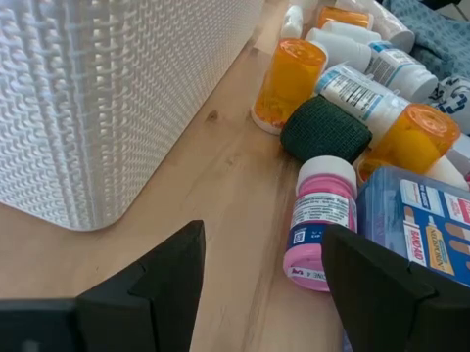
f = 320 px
Is there more horizontal room between the dark green roll near [325, 127] and the left edge of the photo than between it and the right edge?
yes
Splitting the photo down the middle, which half would be safe to throw away if the dark green roll near [325, 127] is needed, right or left?
left
Placing a thin print of this photo face down on a lightbox and looking down through the paper, which side would the blue first-aid box near [452, 230] appear on: left or right?
left
